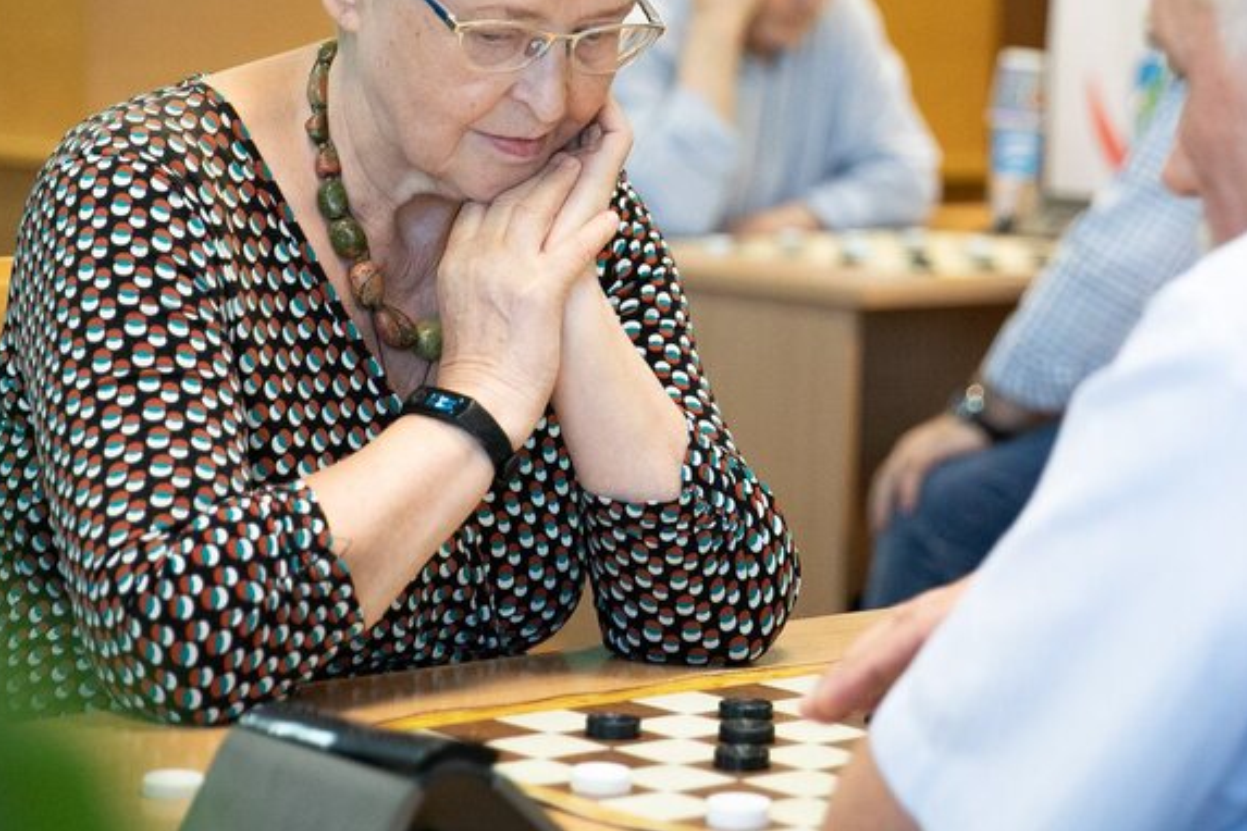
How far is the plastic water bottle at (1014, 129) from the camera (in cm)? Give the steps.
Endpoints: (1020, 47), (1013, 231)
True size: about 30.4 cm
Size in pixels = sqrt((1020 - 1013)^2 + (231 - 47)^2) = 184 px
Focal length: about 3090 px
Depth = focal length * true size / size in pixels = 3090 * 30.4 / 184 = 510.5 cm
